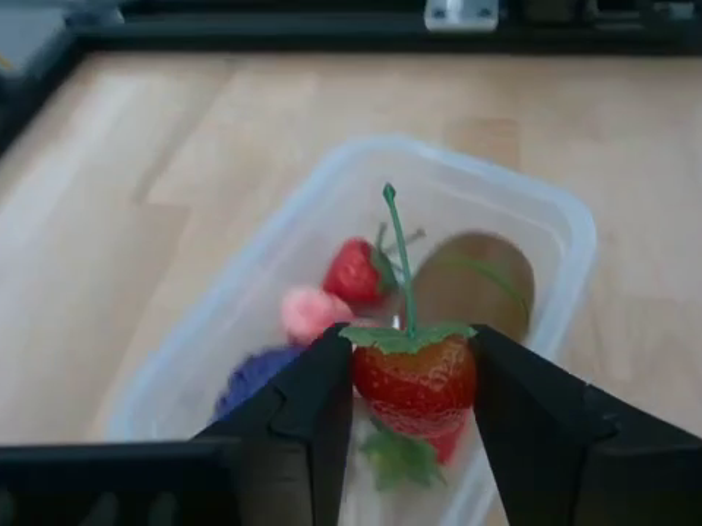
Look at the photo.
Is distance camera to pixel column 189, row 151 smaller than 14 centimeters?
nope

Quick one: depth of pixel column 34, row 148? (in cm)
about 34.6 centimeters

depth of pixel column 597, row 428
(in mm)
about 59 millimeters

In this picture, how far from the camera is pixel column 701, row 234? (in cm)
about 23.0 centimeters

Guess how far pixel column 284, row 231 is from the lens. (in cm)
about 21.0 centimeters

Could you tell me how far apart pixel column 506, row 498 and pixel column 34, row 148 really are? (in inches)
about 15.2 inches

